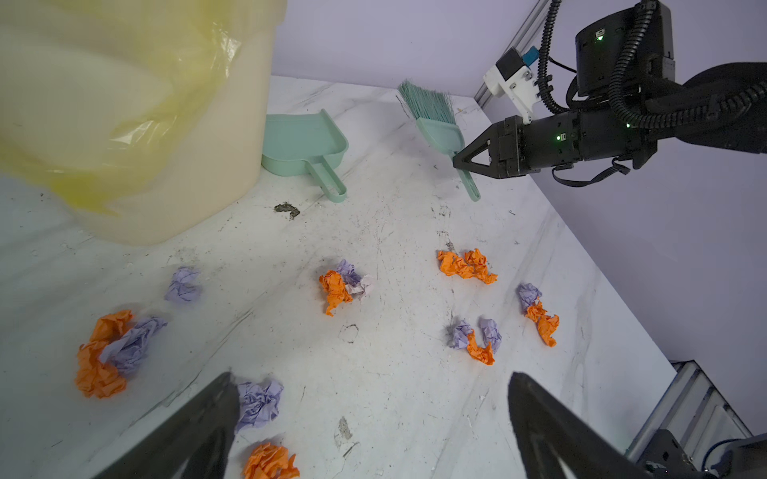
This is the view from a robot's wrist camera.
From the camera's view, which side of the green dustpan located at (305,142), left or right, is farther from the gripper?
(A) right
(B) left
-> B
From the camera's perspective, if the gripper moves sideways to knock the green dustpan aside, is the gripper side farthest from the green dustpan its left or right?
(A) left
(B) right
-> B
